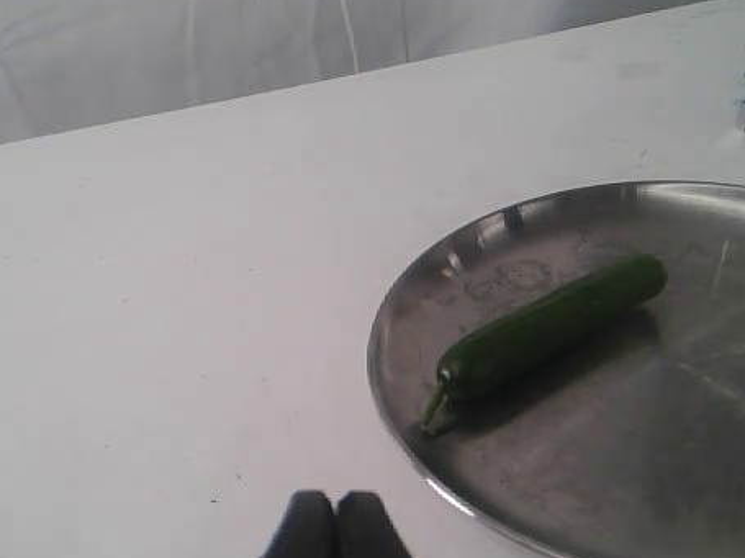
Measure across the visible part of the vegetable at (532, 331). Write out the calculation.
Actual size: about 2.1 cm
Opposite edges: (520, 310), (548, 356)
Size in the image = sqrt((548 - 520)^2 + (356 - 310)^2) = 54 px
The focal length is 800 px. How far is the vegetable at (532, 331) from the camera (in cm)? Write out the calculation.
Distance = focal length * actual size / size in the image = 800 * 2.1 / 54 = 31.1 cm
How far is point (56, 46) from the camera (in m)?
0.641
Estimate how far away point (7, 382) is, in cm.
37.2
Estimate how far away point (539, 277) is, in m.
0.371
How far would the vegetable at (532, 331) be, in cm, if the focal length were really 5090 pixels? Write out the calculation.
Distance = focal length * actual size / size in the image = 5090 * 2.1 / 54 = 197.9 cm
